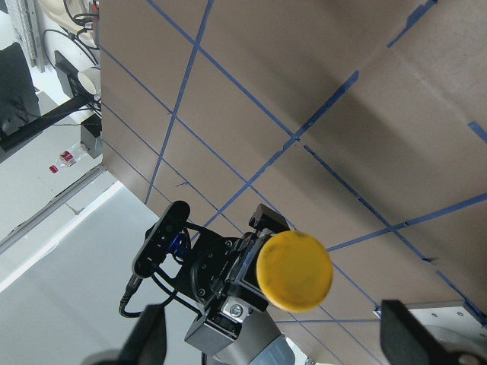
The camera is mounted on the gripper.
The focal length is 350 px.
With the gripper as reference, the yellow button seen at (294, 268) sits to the right.
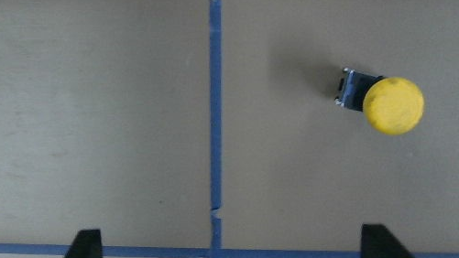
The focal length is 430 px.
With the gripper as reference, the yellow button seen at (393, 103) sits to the right.
